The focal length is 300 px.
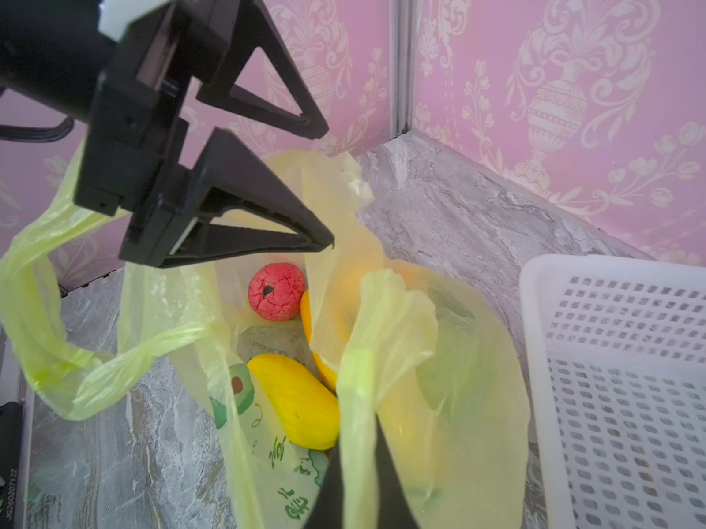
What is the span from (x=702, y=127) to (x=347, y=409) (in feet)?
1.56

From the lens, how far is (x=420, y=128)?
2.237ft

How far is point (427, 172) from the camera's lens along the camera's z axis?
1.827 ft

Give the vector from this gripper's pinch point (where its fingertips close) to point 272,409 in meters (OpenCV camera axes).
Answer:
(-0.071, 0.071, 0.171)

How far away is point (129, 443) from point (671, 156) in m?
0.68

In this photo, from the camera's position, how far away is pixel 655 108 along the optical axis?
0.34 m

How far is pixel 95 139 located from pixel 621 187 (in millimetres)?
550

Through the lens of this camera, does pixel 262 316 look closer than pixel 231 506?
No

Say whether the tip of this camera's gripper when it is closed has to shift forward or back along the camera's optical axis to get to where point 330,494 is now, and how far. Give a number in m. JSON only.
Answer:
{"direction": "back", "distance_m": 0.032}

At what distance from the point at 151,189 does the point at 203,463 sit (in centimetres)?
28.5

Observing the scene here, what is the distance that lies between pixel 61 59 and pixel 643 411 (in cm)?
45.3

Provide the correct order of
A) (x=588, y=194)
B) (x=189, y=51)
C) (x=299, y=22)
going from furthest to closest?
(x=299, y=22), (x=588, y=194), (x=189, y=51)

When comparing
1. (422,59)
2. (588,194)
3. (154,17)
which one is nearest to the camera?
(154,17)

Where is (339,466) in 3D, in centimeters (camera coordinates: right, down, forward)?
(-0.3, 4.5, 7.1)

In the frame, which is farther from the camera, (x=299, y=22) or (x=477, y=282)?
(x=299, y=22)

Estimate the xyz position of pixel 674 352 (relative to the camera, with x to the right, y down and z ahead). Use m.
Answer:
(0.319, 0.081, 0.288)

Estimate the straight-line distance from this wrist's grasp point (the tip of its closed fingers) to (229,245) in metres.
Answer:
0.10

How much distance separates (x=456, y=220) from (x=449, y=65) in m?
0.29

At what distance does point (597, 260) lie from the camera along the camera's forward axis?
0.27 m

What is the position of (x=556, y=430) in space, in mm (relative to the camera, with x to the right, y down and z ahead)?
(133, 101, 193)

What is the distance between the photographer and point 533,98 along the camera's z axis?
44.5cm

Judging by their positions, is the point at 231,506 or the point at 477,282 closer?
the point at 231,506

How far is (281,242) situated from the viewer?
152 mm

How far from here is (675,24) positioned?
29.5 centimetres

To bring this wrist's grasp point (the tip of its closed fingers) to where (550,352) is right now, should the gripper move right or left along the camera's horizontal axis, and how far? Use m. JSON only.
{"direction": "right", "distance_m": 0.213}

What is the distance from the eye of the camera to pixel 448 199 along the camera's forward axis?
0.50m

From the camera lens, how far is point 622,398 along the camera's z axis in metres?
0.29
